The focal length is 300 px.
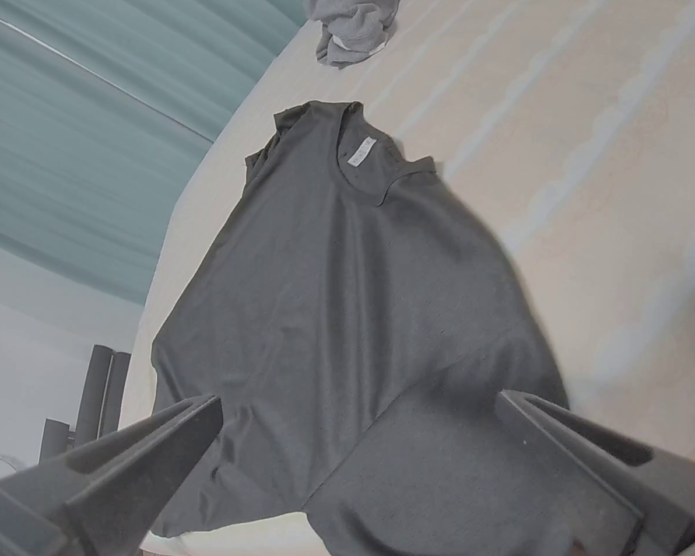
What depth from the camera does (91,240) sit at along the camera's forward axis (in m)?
1.781

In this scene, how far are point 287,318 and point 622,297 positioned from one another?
0.794 ft

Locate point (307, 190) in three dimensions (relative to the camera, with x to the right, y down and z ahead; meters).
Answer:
(-0.045, -0.098, 0.329)

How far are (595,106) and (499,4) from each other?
18.3 cm

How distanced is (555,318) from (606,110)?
12.2 cm

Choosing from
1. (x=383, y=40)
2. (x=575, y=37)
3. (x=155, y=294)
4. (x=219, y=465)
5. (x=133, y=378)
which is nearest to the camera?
(x=575, y=37)

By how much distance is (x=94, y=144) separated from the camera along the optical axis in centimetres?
132.0

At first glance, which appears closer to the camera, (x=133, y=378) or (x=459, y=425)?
(x=459, y=425)

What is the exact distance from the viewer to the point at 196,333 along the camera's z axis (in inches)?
17.08

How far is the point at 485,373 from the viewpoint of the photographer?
129 mm

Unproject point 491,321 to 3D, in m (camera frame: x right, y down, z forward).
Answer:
(0.069, 0.022, 0.137)

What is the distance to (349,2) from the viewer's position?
12.80 inches

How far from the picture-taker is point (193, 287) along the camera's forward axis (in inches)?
20.74

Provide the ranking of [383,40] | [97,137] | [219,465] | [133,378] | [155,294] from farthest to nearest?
[97,137]
[155,294]
[133,378]
[383,40]
[219,465]

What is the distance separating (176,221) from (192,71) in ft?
2.678

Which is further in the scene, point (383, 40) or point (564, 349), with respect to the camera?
point (383, 40)

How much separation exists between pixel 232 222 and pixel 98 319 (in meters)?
2.381

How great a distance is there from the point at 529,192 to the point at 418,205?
70mm

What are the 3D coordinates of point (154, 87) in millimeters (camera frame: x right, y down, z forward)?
(-1005, -959, 1211)

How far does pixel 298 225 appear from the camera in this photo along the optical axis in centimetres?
31.5

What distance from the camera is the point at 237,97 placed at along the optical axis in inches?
54.18

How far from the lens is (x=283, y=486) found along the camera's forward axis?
0.199 metres
